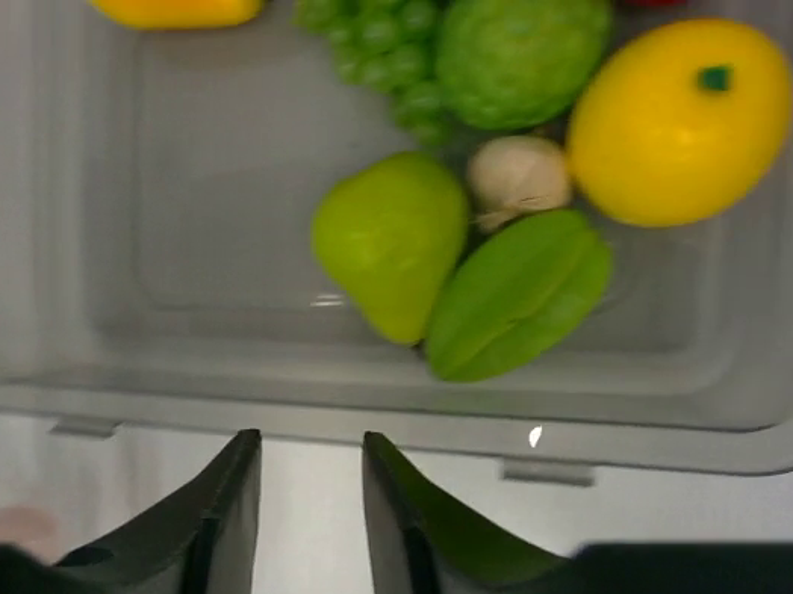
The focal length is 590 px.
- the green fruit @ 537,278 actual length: 9.4 centimetres
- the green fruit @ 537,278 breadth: 5.4 centimetres
